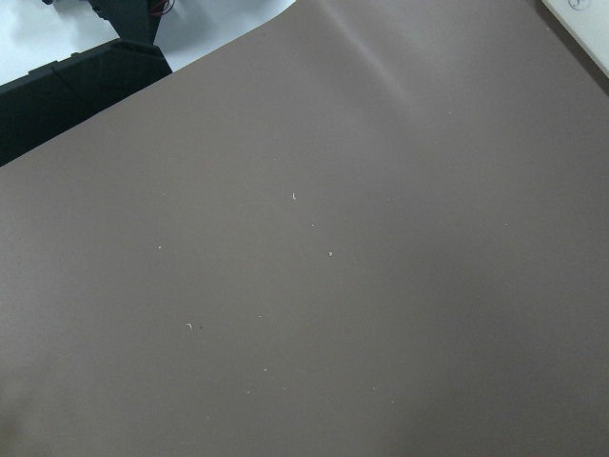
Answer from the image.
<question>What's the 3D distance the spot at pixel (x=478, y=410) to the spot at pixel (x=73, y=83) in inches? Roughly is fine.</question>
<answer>21 inches</answer>
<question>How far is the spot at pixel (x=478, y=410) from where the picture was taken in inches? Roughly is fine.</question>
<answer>16 inches</answer>
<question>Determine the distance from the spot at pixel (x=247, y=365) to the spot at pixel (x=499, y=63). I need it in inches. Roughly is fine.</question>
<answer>16 inches</answer>
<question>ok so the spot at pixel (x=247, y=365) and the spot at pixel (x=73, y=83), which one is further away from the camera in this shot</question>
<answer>the spot at pixel (x=73, y=83)</answer>
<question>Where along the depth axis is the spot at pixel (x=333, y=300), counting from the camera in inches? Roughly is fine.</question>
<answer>17 inches</answer>
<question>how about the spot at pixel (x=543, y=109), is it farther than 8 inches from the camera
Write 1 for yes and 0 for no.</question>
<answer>1</answer>
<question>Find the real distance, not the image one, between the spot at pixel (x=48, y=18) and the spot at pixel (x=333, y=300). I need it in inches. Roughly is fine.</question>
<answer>24 inches</answer>
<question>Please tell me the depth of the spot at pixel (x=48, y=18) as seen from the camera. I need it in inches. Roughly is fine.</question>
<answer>26 inches</answer>
